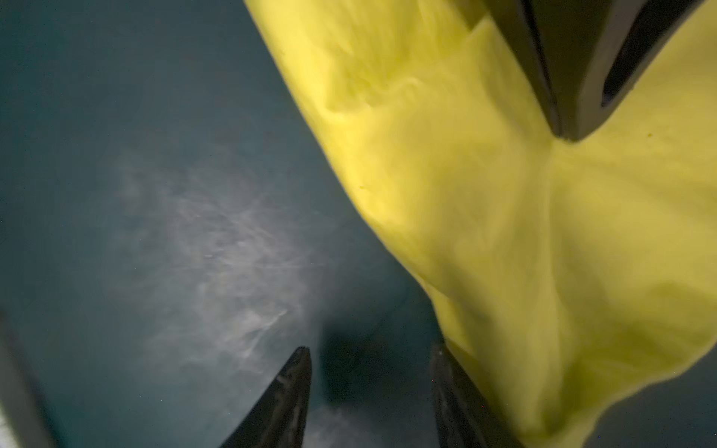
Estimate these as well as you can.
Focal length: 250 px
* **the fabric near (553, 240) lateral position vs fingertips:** 7.8 cm right
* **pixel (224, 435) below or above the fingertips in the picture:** below
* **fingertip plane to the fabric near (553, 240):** 2.8 cm
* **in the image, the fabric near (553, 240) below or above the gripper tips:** above
